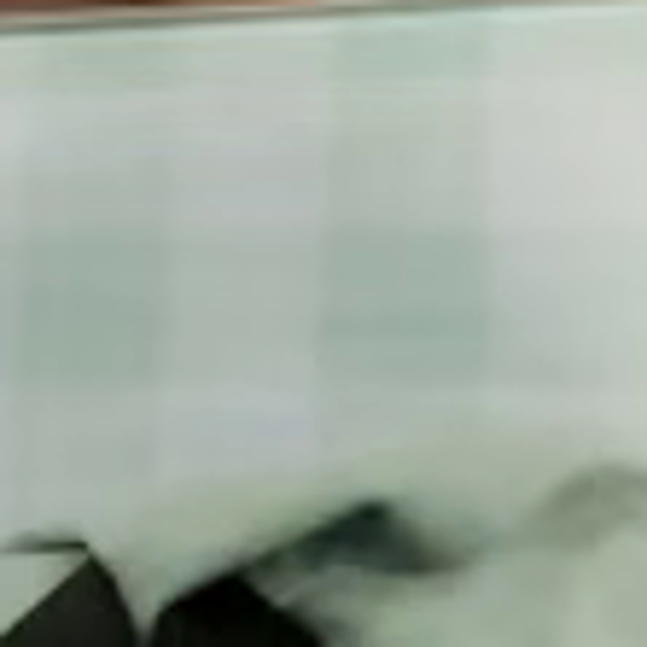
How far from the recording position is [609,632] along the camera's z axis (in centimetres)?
30.9

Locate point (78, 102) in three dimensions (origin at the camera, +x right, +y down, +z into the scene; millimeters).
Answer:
(-64, -58, 344)

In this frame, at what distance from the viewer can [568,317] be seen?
319 millimetres

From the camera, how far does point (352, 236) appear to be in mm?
329

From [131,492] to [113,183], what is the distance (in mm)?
80

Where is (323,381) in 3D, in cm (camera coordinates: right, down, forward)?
(0.0, 1.4, 32.4)

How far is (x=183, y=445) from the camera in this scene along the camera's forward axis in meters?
0.326

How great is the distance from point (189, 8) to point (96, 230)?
0.206 ft

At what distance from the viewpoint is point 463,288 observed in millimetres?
323

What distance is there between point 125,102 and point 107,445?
8.9cm

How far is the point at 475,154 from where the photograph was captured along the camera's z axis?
0.328m

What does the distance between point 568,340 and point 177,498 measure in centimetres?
9.9

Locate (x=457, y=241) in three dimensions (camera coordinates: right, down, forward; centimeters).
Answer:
(3.1, -1.9, 32.5)

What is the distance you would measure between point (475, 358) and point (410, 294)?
21mm

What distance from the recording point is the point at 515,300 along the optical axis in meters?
0.321

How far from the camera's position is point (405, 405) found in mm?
321

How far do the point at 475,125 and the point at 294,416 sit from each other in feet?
0.271

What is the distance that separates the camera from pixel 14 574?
326 millimetres
